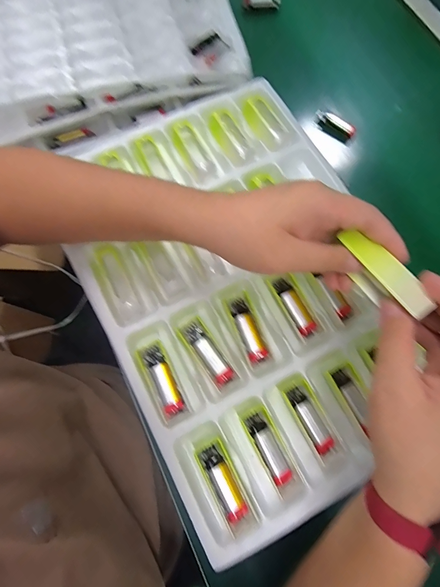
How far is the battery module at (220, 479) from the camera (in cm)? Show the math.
Edges: (206, 447), (240, 520)
Actual span ≈ 7.6 cm
Span in the image = √((240 − 206)² + (520 − 447)²) = 81 px
Focal length ≈ 320 px
Depth = focal length × actual span / span in the image = 320 × 7.6 / 81 = 30.0 cm
